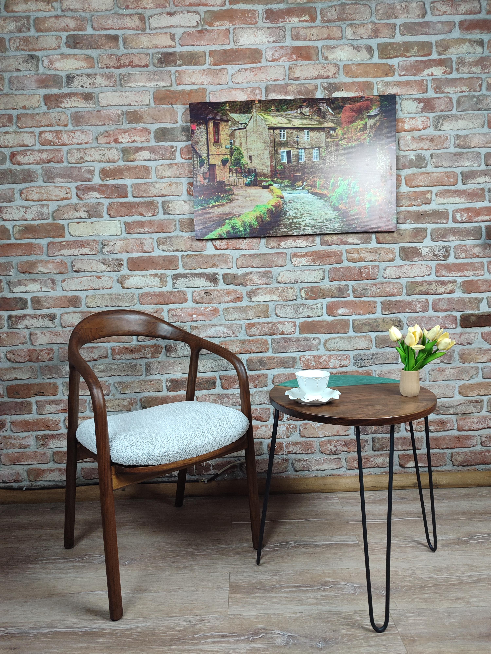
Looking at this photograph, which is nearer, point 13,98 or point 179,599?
point 179,599

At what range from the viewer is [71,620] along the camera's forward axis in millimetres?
1351

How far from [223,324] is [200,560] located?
93cm

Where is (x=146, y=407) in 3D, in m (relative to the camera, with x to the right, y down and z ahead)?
(-0.44, 0.36, 2.07)

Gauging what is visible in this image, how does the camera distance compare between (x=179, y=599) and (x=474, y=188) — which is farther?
(x=474, y=188)

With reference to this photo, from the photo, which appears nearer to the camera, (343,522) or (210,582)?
(210,582)

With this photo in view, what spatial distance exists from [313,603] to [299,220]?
1.41 metres

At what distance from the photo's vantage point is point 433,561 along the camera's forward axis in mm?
1564

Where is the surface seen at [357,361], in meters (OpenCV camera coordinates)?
(0.50, 0.15, 2.07)

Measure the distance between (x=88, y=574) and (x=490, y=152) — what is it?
2269 millimetres

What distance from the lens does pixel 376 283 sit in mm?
2045

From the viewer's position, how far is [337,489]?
208cm

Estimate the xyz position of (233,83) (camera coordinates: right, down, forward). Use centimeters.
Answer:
(-5, -102, 196)

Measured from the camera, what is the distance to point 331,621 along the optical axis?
130 centimetres

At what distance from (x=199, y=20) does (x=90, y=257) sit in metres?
1.08

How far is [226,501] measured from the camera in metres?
2.04

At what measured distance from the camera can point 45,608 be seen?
1.40 metres

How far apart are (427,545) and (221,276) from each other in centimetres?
130

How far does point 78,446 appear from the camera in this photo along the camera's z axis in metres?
1.61

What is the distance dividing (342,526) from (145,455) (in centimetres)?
90

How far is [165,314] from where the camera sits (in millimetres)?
2039
